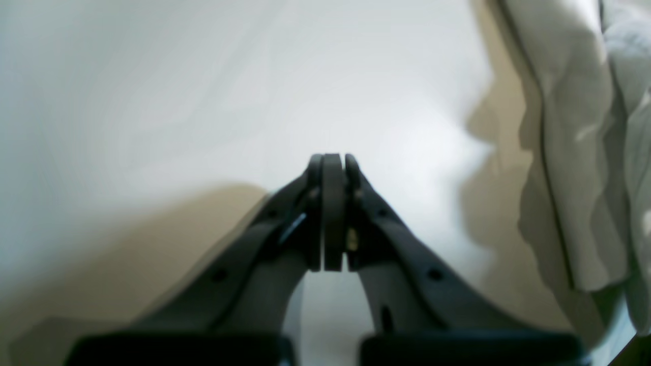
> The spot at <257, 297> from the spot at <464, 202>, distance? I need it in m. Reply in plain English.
About 0.147 m, straight-line.
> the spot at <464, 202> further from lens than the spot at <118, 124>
Yes
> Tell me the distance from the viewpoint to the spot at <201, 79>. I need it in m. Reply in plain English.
The spot at <201, 79> sits about 0.134 m away.
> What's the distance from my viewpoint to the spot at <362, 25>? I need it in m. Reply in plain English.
Approximately 0.165 m.
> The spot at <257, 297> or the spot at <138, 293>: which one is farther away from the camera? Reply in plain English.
It would be the spot at <138, 293>.
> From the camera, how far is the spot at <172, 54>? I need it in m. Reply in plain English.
Roughly 0.131 m from the viewpoint.
